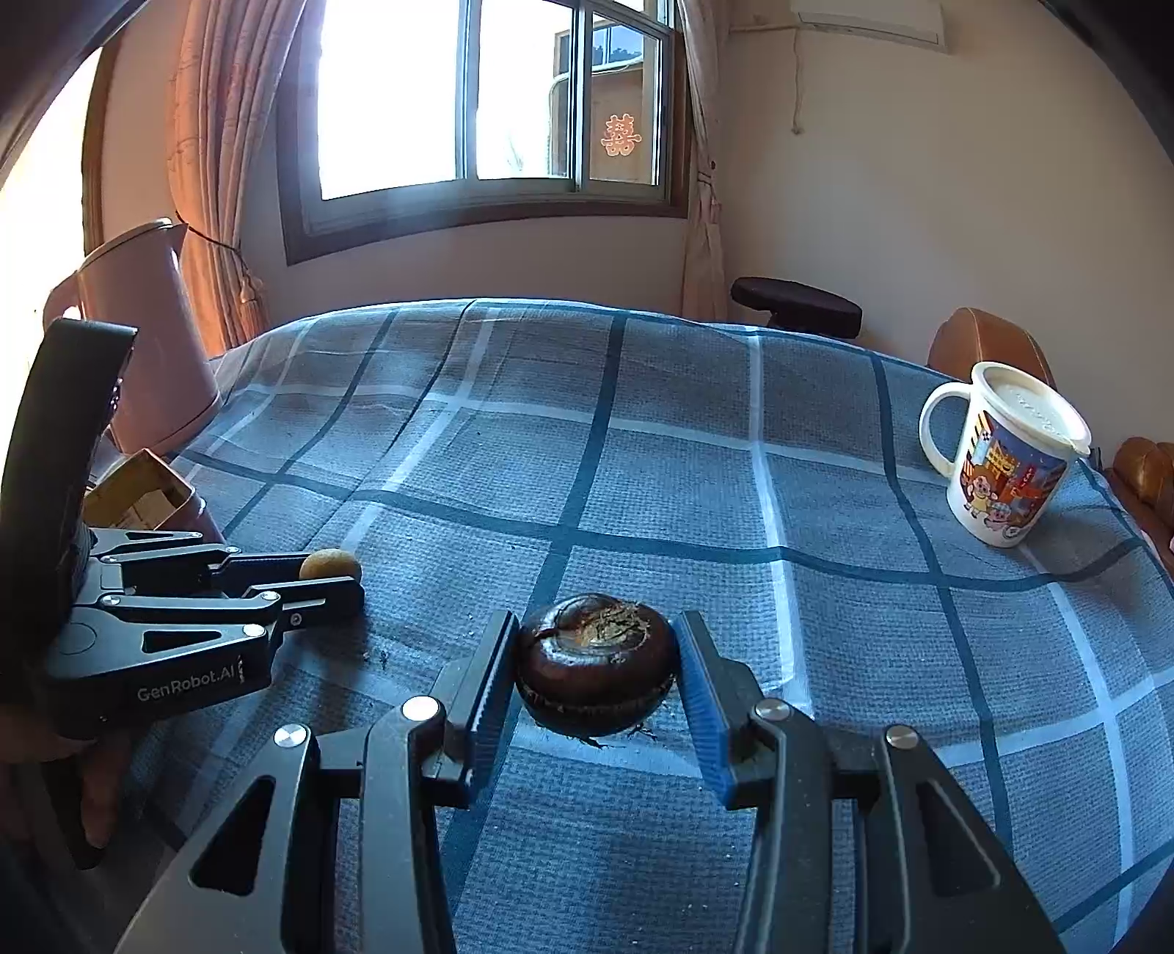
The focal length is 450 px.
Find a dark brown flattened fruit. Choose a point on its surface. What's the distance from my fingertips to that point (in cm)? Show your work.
Where the fingertips would meet: pixel (596, 629), depth: about 12.9 cm
Dark brown flattened fruit: pixel (596, 661), depth: about 9.9 cm
Ahead = object depth - fingertip depth = 9.9 - 12.9 = -3.0 cm
Right of the fingertips: about 0.0 cm
Down from the fingertips: about -0.1 cm
Distance = sqrt(ahead^2 + right^2 + down^2) = sqrt((-3.0)^2 + 0.0^2 + (-0.1)^2) = 3.0 cm
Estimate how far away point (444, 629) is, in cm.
17.1
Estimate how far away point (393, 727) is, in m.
0.069
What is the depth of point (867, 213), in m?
1.498
